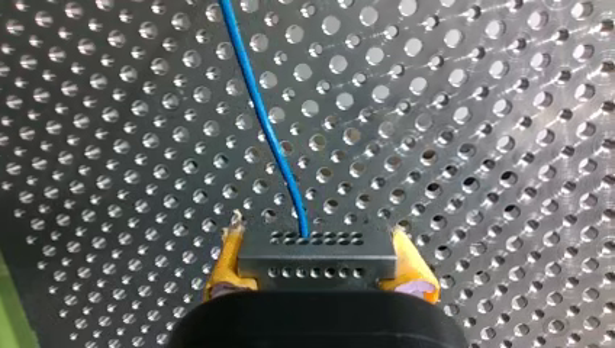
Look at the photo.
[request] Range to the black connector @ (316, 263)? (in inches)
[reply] 4.4 inches
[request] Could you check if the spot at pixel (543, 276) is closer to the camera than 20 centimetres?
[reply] Nope
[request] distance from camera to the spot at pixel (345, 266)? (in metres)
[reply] 0.112 metres
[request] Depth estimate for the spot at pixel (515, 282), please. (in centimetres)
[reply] 26.3 centimetres
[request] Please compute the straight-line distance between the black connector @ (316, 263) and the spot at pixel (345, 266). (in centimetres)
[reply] 0.8 centimetres
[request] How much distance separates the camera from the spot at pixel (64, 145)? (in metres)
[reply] 0.276 metres
